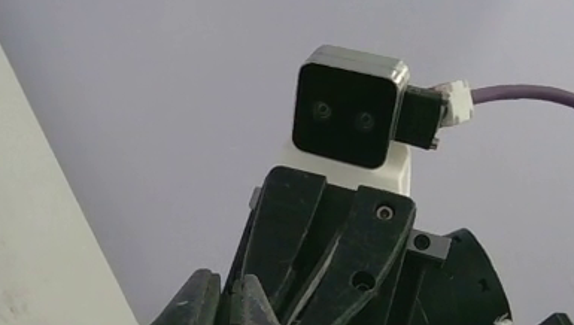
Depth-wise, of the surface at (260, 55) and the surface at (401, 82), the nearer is the surface at (401, 82).
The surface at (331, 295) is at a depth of two hundred nine millimetres.
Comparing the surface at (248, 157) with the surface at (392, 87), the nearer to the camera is the surface at (392, 87).
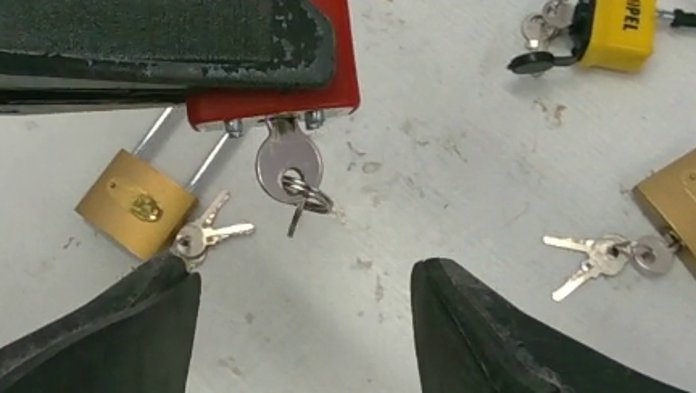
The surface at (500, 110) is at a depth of three hundred ninety-nine millimetres.
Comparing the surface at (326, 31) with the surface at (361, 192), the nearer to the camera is the surface at (326, 31).
